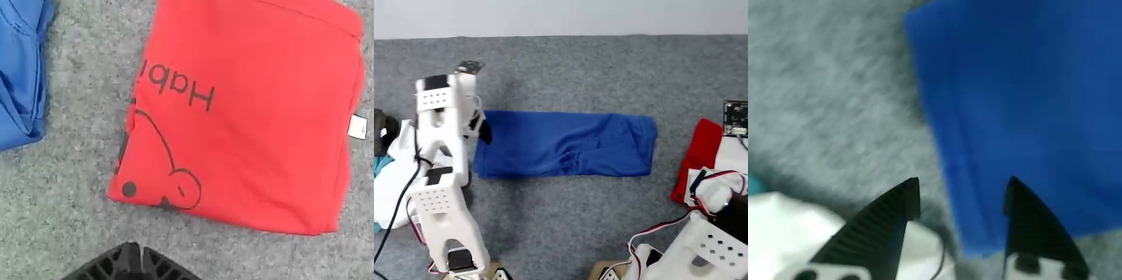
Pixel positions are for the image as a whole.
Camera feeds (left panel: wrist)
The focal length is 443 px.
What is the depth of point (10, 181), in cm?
27.6
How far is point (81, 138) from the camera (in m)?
0.287
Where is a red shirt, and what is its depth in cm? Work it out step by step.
Position in the image: (246, 93)
Opposite edges: (141, 68), (351, 120)
Size in pixels = sqrt((351 - 141)^2 + (120 - 68)^2) = 216 px
Physical size: about 14.2 cm
Distance = focal length * physical size / size in pixels = 443 * 14.2 / 216 = 29.1 cm
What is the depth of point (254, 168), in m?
0.291
